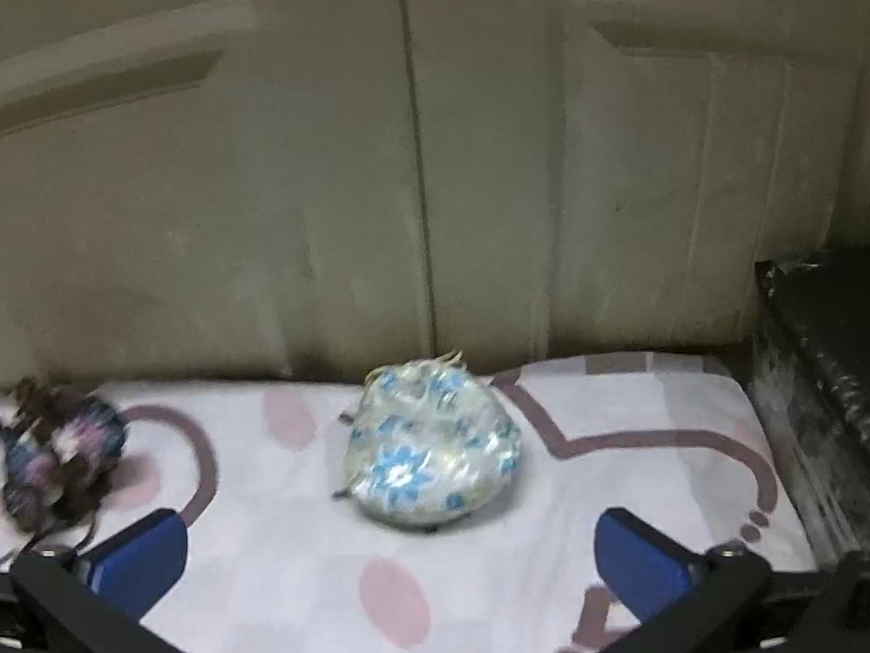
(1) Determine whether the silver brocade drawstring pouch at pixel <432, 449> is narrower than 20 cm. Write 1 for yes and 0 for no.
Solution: 1
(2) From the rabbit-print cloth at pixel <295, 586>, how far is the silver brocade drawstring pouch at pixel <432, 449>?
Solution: 9.1 cm.
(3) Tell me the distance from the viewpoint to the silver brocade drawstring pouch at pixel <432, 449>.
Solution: 29.7 cm.
